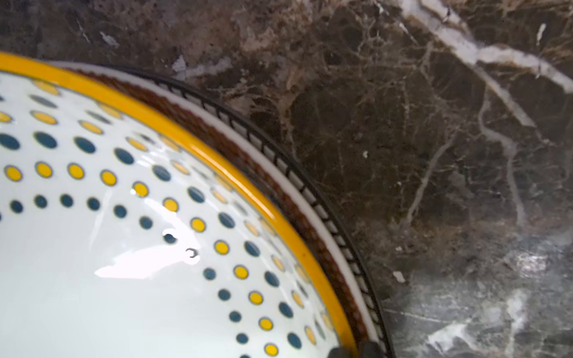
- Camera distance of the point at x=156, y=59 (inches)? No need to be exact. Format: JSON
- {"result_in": 6}
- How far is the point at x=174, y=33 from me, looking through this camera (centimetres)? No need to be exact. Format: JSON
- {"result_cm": 15}
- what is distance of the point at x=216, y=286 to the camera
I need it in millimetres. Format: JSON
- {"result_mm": 128}
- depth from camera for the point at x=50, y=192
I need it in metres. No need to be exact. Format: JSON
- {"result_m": 0.13}
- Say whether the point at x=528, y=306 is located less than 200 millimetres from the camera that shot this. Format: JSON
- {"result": true}
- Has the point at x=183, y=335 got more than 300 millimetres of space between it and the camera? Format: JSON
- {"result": false}
